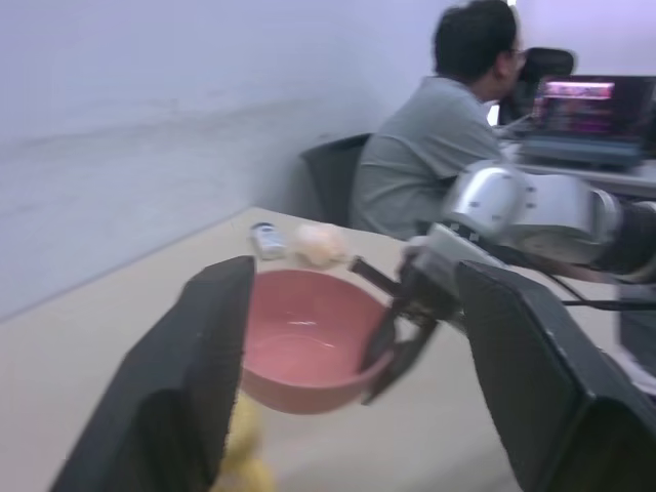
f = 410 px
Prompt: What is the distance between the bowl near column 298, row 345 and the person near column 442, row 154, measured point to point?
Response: 74 centimetres

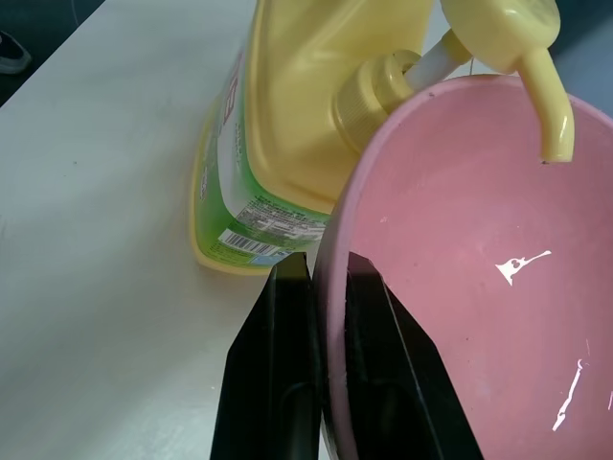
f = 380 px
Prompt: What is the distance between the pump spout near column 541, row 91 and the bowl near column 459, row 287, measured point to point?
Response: 8 centimetres

